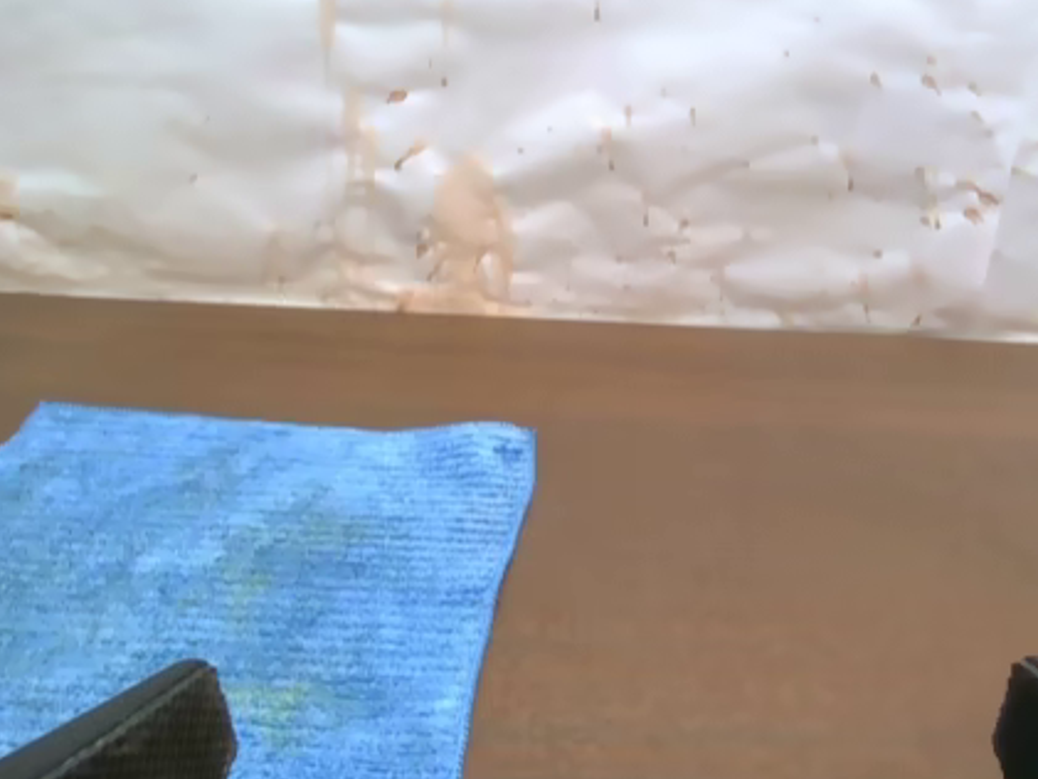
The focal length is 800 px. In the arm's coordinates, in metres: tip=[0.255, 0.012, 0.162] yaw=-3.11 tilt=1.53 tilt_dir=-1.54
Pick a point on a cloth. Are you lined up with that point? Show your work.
Cloth: pixel (284, 550)
Where the gripper would land if lowered straight down: below the image
Offset right in the image ≈ -0.152 m
Offset up in the image ≈ 0.221 m
Image right, in the arm's axes = (cos(yaw), sin(yaw)) = (cos(-3.11), sin(-3.11)) = (-1.000, -0.032)
Image up, in the arm's axes = (-sin(yaw), cos(yaw)) = (0.032, -1.000)
Move = offset right × image right + offset up × image up = -0.152 × (-1.000, -0.032) + 0.221 × (0.032, -1.000) = (0.159, -0.216) m
New position = tip + move = (0.255, 0.012) + (0.159, -0.216) = (0.414, -0.204) m
Length of the move = √(0.159² + (-0.216)²) = 0.268 m
Lined up (within 0.02 m)? 0.268 ≥ 0.02, so no
